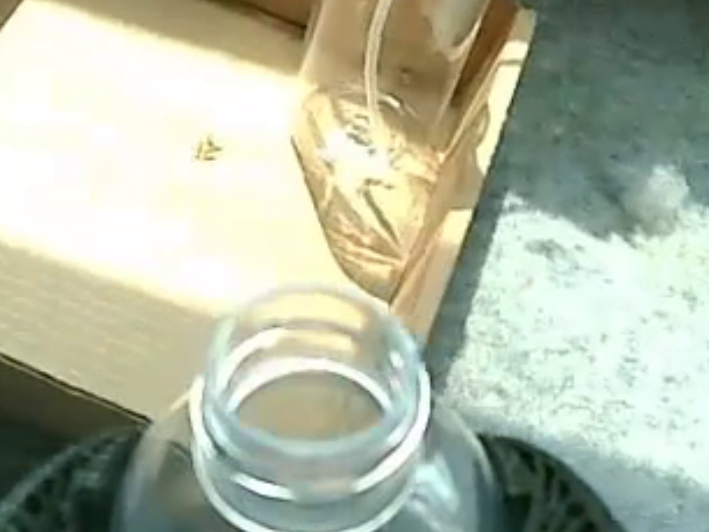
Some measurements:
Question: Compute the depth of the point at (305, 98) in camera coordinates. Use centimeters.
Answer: Roughly 29.5cm

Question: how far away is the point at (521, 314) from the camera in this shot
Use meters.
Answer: Roughly 0.285m

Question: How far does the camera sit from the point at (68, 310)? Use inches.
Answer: Roughly 10.1in

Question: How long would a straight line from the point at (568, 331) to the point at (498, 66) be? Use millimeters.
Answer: Roughly 74mm

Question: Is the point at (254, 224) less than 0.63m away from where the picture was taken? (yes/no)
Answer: Yes

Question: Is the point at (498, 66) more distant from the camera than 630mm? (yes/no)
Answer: No

